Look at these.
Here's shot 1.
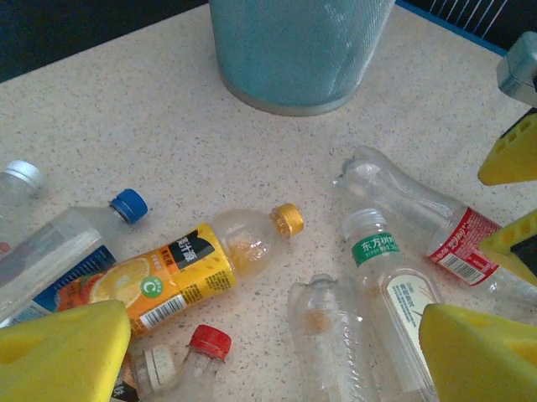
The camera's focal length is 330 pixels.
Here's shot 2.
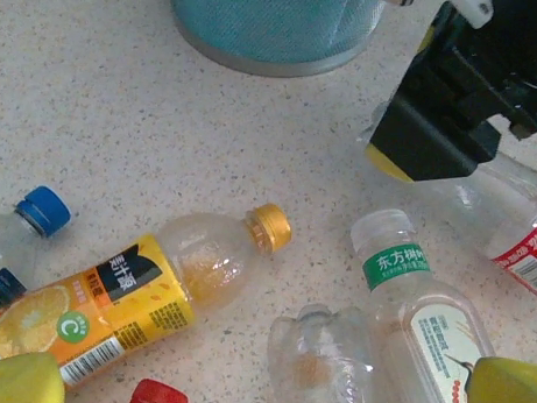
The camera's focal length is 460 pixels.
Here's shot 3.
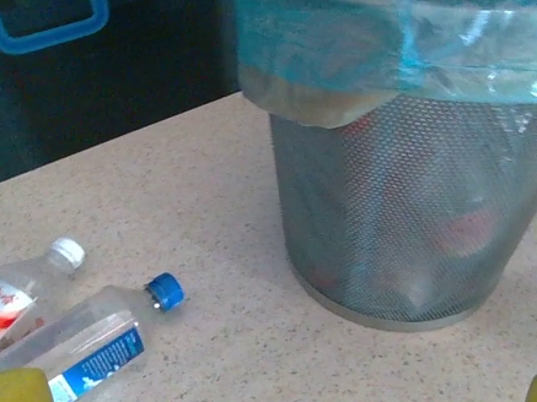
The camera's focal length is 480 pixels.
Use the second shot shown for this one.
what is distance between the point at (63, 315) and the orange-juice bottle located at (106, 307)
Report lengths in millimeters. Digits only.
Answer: 22
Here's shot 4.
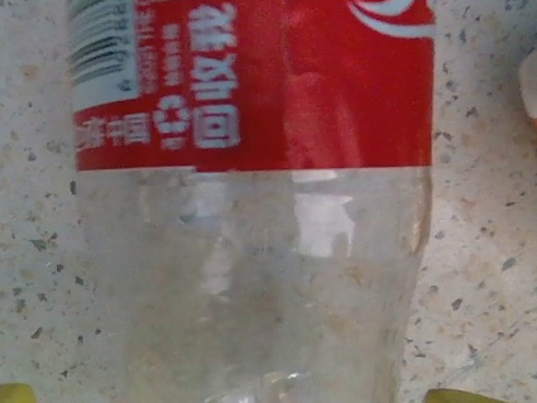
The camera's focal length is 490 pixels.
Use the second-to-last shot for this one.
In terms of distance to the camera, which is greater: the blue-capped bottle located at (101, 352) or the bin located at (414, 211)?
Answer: blue-capped bottle
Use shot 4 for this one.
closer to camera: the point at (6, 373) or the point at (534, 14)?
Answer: point at (6, 373)
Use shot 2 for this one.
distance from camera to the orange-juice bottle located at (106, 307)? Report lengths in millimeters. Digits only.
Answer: 239
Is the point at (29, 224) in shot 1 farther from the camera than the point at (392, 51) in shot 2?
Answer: No.
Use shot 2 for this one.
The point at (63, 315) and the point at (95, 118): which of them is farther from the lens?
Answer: point at (95, 118)
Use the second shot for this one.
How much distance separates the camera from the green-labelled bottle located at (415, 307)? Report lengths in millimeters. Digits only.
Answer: 254
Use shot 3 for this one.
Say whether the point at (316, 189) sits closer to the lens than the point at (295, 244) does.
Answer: Yes.
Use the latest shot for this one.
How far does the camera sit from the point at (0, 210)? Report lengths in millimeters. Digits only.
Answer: 110
